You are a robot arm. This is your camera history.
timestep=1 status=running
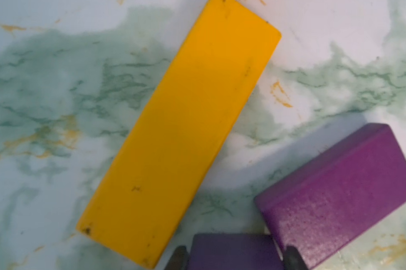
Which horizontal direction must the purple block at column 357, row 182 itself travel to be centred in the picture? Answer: Left.
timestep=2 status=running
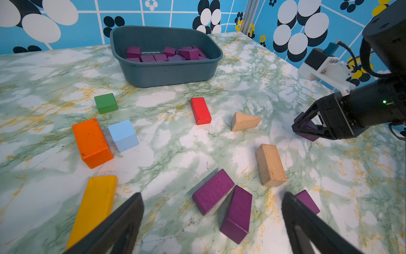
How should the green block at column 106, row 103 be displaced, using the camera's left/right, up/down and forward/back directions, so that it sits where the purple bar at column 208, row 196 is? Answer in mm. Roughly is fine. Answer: Right 184 mm, down 127 mm and back 58 mm.
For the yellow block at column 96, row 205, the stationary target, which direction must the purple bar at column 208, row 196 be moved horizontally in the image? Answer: Left.
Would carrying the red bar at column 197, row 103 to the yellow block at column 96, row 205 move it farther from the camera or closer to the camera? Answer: Closer.
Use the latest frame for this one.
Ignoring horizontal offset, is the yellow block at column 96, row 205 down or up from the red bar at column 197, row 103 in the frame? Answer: Down.
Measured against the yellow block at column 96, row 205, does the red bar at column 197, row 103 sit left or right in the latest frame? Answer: Right.
